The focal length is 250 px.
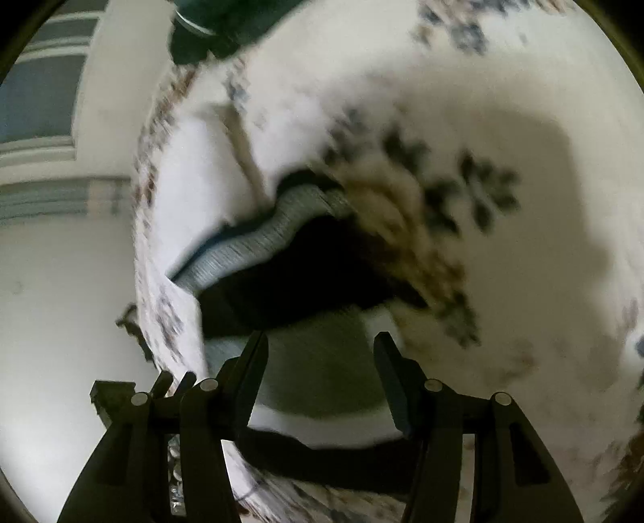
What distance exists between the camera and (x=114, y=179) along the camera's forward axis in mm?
1098

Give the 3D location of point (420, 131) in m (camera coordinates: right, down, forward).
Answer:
(0.083, -0.115, 0.168)

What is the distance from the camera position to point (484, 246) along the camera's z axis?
150mm

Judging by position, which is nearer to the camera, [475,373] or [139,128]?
[475,373]

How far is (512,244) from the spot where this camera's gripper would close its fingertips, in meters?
0.15

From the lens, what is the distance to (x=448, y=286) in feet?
0.56

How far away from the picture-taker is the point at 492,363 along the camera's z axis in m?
0.15

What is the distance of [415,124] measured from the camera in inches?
6.67

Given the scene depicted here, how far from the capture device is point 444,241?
0.556ft

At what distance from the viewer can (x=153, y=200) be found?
0.43 m

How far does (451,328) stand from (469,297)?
27 mm

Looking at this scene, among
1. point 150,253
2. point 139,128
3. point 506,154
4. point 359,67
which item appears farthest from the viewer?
point 139,128

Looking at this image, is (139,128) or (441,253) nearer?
(441,253)

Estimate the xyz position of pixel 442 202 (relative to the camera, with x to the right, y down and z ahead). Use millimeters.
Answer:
(94, -52, 167)

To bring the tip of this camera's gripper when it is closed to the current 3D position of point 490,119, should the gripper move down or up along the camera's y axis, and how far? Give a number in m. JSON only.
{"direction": "up", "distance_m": 0.153}

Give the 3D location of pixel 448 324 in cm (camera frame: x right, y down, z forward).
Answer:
(10.0, 4.1, 17.1)

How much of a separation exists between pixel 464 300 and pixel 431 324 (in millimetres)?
33

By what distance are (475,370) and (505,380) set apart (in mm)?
28

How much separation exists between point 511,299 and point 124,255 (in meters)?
1.97

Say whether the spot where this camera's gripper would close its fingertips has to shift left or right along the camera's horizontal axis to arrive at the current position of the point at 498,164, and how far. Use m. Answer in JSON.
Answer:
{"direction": "right", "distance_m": 0.130}

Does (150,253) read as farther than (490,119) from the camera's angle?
Yes

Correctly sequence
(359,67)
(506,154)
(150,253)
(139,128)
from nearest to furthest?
(506,154) < (359,67) < (150,253) < (139,128)

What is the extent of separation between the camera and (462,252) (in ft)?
0.53

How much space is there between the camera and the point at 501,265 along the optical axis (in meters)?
0.14

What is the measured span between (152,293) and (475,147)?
1.979ft

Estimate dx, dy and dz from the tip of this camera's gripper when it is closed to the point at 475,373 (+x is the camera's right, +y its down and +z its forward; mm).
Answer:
(122, 43, 26)
